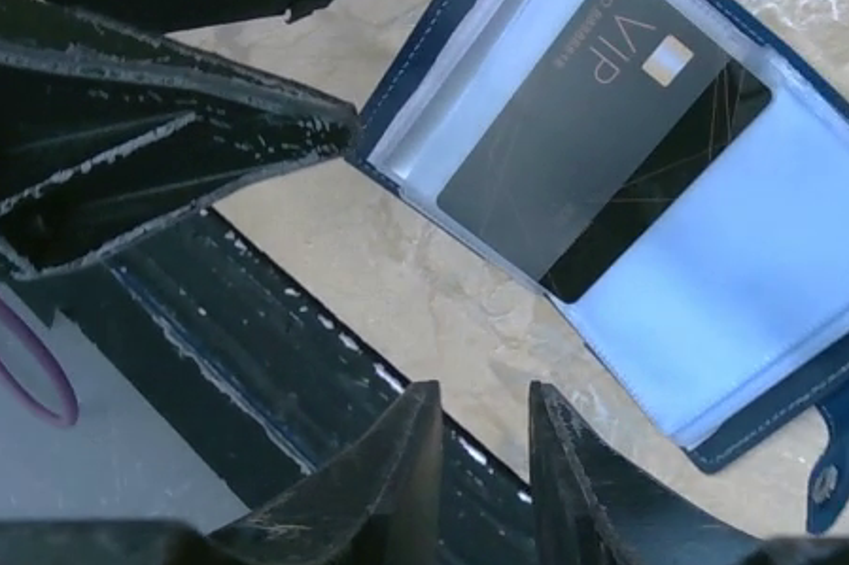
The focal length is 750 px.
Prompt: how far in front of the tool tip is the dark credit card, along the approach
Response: 87 mm.

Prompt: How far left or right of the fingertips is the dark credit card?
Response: 39 mm to the right.

